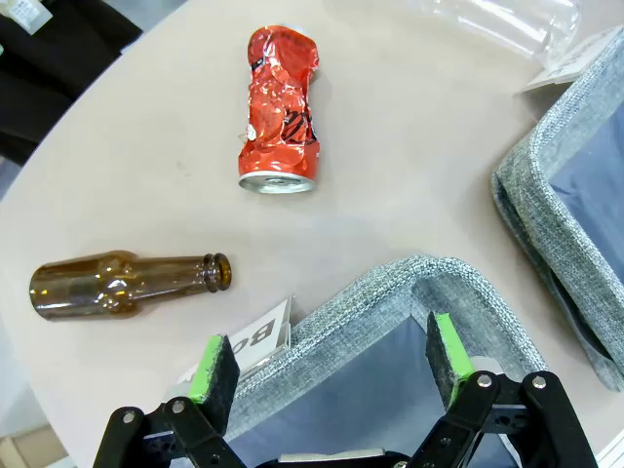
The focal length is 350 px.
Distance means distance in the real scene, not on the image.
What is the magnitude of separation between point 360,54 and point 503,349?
0.798 ft

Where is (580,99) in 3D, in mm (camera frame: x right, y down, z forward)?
(163, -85, 156)

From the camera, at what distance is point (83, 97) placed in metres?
0.313

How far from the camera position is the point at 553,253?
0.170 m

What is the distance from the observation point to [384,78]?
25.8 cm

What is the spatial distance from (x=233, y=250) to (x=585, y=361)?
30.1 cm

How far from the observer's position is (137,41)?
0.306 metres

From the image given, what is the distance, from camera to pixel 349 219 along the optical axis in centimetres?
25.3

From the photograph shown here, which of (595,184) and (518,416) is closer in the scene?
(518,416)

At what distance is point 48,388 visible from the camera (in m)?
0.291

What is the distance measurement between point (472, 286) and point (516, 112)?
17.0cm

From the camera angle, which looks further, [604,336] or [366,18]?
[366,18]

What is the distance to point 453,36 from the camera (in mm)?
250

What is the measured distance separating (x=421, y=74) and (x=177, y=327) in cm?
28.4

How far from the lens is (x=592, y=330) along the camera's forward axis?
0.172 meters

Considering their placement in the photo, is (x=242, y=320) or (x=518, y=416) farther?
(x=242, y=320)

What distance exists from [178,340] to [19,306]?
0.774ft

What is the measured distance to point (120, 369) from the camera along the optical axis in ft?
0.903

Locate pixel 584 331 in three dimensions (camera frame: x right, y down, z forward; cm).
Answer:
(18.9, 6.3, 18.6)

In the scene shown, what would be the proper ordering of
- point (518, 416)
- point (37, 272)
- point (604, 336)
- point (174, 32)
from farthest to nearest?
1. point (174, 32)
2. point (37, 272)
3. point (604, 336)
4. point (518, 416)

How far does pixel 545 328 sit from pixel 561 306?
0.020m

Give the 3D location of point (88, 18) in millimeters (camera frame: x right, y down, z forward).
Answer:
(-451, -449, 506)

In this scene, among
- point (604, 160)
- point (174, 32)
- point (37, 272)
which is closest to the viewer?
point (604, 160)
